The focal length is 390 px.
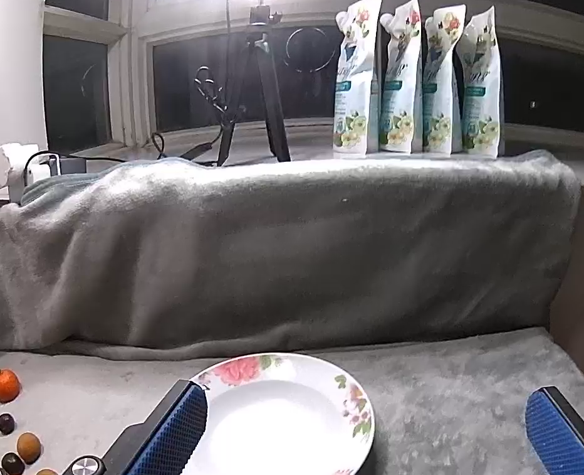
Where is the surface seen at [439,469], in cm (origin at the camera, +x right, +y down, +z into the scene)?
(10.8, 17.8, 24.3)

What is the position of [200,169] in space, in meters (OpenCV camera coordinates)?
(-0.099, -0.073, 0.403)

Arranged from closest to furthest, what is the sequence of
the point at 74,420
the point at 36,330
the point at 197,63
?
the point at 74,420 < the point at 36,330 < the point at 197,63

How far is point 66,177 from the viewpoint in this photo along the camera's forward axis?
0.401 metres

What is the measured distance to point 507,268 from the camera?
1.225ft

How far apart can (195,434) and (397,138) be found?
0.499 m

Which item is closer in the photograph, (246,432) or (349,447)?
(349,447)

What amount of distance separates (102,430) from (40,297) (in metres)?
0.199

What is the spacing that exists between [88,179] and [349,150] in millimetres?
349

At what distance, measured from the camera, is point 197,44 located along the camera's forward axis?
1068 mm

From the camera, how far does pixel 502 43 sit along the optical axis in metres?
0.978

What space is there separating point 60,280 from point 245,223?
24.3 centimetres

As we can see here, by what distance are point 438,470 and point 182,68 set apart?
1213mm

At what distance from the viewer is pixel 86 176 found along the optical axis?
1.356 ft

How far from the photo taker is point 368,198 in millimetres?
365

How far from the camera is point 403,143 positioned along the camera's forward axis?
519mm

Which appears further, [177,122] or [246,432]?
[177,122]

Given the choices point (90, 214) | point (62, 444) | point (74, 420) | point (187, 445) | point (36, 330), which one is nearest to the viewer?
point (187, 445)

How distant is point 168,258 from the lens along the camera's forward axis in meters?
0.390

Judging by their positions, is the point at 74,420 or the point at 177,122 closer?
the point at 74,420

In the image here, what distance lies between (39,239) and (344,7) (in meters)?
0.973

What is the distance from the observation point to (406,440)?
0.278 meters

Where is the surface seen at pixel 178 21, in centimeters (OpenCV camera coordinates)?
(-36.5, -64.4, 99.3)
